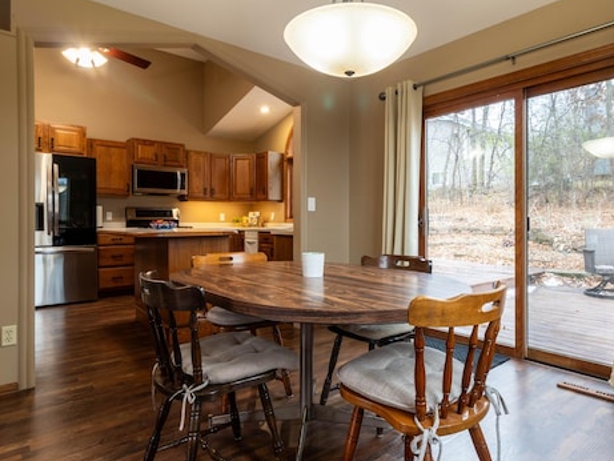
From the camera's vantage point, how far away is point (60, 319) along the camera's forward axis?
421 centimetres

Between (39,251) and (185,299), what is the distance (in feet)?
14.0

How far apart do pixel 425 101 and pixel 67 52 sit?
14.4 ft

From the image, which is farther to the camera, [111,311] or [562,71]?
[111,311]

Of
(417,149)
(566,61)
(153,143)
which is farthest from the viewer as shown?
(153,143)

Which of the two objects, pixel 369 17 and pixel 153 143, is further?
pixel 153 143

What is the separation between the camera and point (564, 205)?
2786 millimetres

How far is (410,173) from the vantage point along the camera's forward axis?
3466 mm

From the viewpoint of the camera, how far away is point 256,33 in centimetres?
319

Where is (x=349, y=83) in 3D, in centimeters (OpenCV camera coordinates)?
(44, -151, 413)

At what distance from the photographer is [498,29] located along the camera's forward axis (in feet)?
9.89

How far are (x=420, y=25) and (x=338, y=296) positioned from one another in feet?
8.19

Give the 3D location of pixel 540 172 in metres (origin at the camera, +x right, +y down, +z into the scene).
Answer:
(1.71, -0.42, 2.91)

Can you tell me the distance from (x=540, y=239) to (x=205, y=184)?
16.0ft

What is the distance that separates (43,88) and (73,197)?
1.66 m

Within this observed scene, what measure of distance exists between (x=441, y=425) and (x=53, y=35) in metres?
3.01

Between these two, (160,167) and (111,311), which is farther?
(160,167)

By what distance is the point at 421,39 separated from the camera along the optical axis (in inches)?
129

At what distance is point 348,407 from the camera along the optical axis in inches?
83.6

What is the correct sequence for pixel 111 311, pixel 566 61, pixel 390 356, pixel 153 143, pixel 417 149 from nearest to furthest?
pixel 390 356
pixel 566 61
pixel 417 149
pixel 111 311
pixel 153 143

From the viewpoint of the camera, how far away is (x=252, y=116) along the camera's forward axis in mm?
6189

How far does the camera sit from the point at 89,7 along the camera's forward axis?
270cm

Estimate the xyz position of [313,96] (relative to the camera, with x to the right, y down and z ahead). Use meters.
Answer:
(0.07, -1.29, 3.91)
